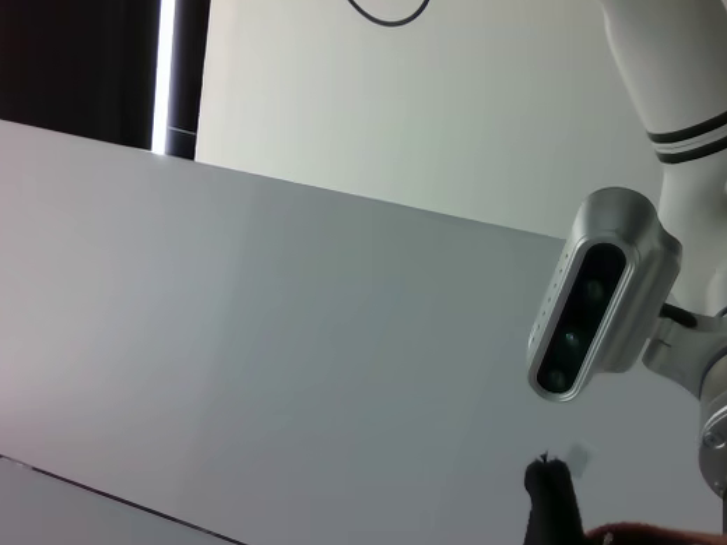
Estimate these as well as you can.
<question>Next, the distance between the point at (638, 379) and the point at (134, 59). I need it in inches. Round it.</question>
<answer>97</answer>
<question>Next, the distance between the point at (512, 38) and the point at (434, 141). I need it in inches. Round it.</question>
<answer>11</answer>
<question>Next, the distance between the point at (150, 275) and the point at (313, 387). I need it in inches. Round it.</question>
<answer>8</answer>
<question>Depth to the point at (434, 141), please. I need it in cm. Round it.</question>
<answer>191</answer>
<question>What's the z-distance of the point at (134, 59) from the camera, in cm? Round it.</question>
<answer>284</answer>
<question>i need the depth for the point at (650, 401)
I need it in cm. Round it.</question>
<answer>72</answer>
